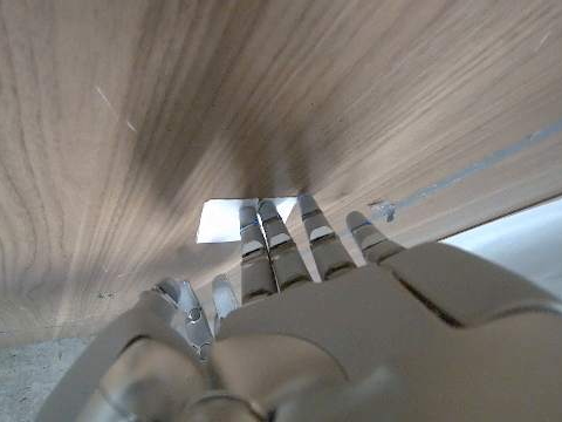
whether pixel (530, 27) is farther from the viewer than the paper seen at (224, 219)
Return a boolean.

False

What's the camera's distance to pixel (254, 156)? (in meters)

0.144 meters

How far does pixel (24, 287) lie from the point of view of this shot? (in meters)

0.247 meters

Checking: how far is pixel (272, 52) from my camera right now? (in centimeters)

9.6 centimeters

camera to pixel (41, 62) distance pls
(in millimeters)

78 millimeters

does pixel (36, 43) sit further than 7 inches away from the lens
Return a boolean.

False

